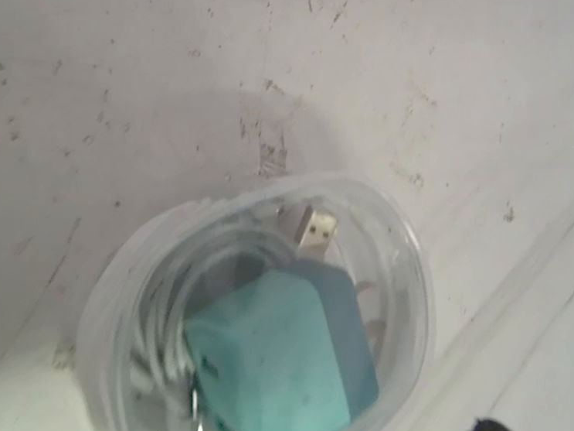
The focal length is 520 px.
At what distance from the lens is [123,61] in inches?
5.77

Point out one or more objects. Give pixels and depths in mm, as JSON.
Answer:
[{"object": "teal cube adapter", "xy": [285, 366], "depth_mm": 146}]

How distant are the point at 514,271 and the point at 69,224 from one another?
0.761 feet

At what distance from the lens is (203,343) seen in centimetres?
14.4

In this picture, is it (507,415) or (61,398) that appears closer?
(61,398)

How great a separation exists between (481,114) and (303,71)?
0.117 meters

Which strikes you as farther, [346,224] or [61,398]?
[346,224]

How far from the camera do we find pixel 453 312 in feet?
0.843

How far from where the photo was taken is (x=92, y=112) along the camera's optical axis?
0.463 feet

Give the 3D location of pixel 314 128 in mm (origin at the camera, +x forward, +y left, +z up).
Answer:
(198, -9, 32)

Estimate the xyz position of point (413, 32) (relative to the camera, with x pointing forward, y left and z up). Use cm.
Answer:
(23.4, -5.4, 7.7)

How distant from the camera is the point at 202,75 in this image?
16.4cm

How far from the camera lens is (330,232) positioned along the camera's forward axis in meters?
0.204

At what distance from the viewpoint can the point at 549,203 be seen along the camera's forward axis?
31.5cm

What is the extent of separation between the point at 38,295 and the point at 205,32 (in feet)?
0.298

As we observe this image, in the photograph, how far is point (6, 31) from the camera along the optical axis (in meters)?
0.124

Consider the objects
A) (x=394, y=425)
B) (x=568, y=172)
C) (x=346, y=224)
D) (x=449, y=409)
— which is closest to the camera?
(x=346, y=224)

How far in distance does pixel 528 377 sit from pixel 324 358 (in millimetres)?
190
